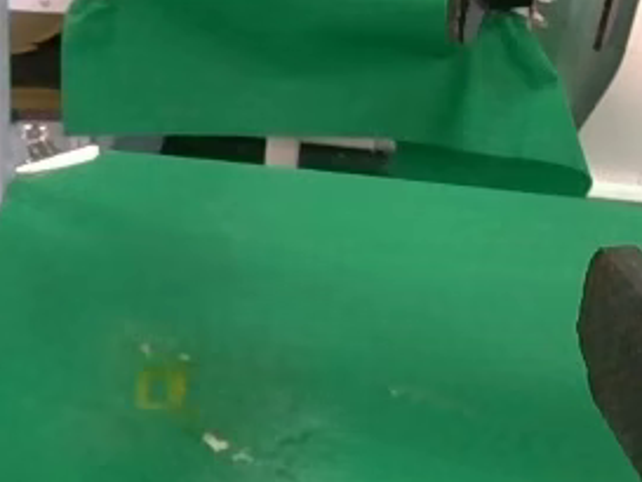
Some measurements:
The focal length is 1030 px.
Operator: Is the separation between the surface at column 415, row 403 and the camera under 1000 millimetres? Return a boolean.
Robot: true
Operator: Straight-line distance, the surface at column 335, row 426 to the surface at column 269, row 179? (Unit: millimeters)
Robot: 292 millimetres
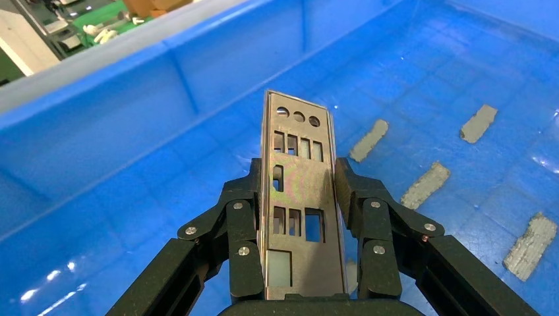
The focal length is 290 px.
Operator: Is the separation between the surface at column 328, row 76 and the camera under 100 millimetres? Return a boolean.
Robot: false
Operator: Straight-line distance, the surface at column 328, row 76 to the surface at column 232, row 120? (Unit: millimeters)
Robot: 96 millimetres
